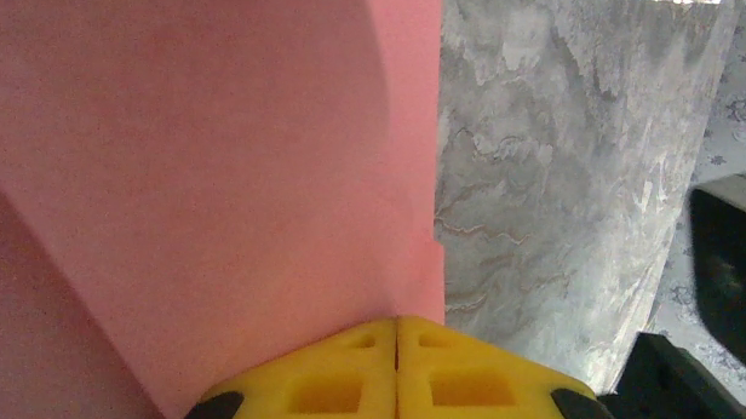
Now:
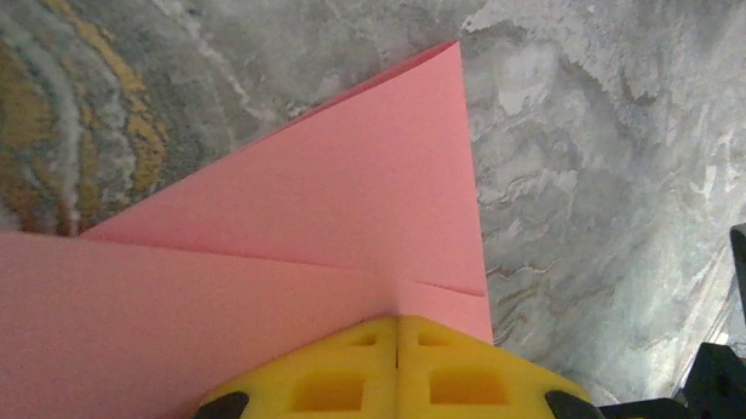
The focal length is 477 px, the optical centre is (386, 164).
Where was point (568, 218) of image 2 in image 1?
[542, 194]
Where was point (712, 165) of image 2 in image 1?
[649, 181]
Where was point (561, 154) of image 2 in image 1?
[543, 125]
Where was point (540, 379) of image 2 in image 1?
on the gripper
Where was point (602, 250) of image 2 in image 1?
[563, 237]
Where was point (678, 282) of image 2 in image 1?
[615, 292]
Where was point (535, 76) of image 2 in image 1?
[532, 39]
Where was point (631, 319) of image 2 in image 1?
[578, 317]
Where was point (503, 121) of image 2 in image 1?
[503, 74]
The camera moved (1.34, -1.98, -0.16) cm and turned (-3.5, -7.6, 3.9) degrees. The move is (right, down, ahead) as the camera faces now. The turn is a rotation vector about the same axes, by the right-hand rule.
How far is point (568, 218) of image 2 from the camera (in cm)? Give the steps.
Same point in image 1: (542, 194)
Lens distortion: small
With the camera's turn undone = (542, 194) rotated by (3.5, 7.6, -3.9) degrees = (616, 152)
Shift in y = 152 - 218 = -66 px
Pixels from centre = 152 - 164 = -12 px
Depth = (focal length * move down - pixels from centre * move ahead) / shift = (477 * (-1.98) - (-12) * (-0.16)) / (-66) = (-944.46 - 1.92) / (-66) = -946.38 / (-66) = 14.3 cm
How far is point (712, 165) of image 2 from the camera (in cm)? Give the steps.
Same point in image 1: (649, 181)
Lens distortion: small
With the camera's turn undone = (649, 181) rotated by (3.5, 7.6, -3.9) degrees = (738, 130)
Shift in y = 130 - 165 = -35 px
Pixels from centre = 130 - 164 = -34 px
Depth = (focal length * move down - pixels from centre * move ahead) / shift = (477 * (-1.98) - (-34) * (-0.16)) / (-35) = (-944.46 - 5.44) / (-35) = -949.9 / (-35) = 27.1 cm
